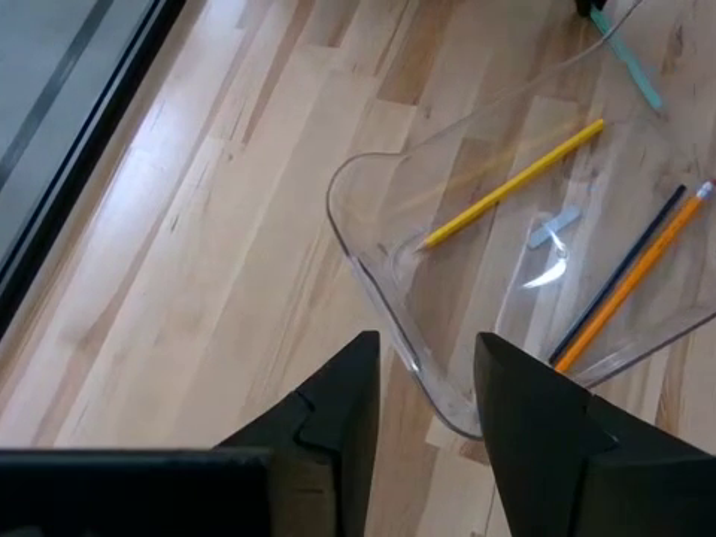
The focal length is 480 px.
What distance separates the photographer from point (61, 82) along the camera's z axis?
188.0 cm

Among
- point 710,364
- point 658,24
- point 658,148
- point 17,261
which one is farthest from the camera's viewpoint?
point 17,261

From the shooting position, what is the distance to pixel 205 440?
1.164 ft

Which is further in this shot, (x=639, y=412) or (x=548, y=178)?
(x=548, y=178)

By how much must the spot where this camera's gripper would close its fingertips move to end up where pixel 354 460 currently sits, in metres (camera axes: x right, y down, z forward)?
(-0.018, 0.007, -0.040)

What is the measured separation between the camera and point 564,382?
78 mm

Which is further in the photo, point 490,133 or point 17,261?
point 17,261

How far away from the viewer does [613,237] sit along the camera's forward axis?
0.330 meters

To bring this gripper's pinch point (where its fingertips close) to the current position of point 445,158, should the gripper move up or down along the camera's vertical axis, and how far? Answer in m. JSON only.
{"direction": "up", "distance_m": 0.107}

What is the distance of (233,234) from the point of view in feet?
1.328

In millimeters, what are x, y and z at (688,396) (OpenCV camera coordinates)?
(209, 81, 288)

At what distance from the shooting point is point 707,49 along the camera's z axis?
35.7 cm

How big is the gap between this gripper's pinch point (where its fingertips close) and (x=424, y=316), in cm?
23.9

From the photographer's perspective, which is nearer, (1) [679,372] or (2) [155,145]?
(1) [679,372]

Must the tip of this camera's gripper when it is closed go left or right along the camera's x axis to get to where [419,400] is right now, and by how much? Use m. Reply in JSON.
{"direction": "right", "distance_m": 0.025}

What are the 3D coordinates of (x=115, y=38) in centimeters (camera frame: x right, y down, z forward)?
(-91.6, -87.5, 189.4)

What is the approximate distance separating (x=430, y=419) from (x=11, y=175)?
198.4cm

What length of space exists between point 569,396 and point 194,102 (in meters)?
0.464

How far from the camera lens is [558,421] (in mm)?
66

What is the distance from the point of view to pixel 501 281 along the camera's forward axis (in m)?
0.340

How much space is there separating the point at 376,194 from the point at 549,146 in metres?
0.139

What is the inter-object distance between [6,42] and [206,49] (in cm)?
210.3

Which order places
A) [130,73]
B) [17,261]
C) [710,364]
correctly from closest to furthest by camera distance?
1. [710,364]
2. [17,261]
3. [130,73]

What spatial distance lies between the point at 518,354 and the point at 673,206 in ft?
1.021

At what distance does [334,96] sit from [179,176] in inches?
6.06

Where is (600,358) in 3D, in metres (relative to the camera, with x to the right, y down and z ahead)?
(0.161, 0.060, 0.308)

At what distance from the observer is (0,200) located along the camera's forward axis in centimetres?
175.8
